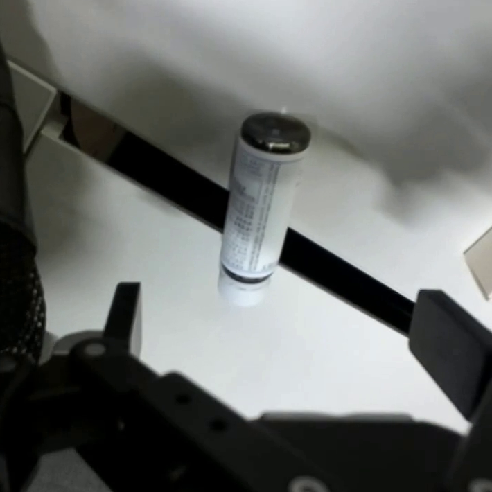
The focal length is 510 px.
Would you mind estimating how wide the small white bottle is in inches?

0.9 in

